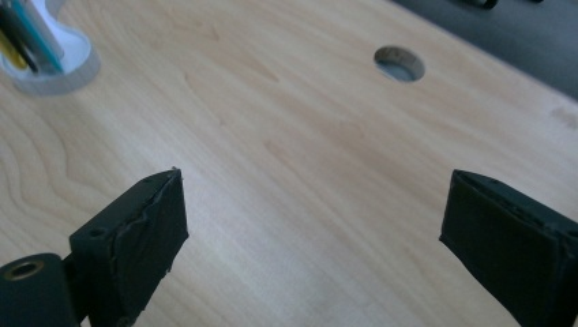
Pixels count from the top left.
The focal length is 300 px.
- the spot at [222, 59] camera range: 252 mm.
- the spot at [251, 166] distance from viewpoint: 203 mm.
- distance the spot at [157, 147] to the spot at [124, 187]: 33 mm.
- how much farther the spot at [157, 147] is than the spot at [241, 281]: 36 mm.
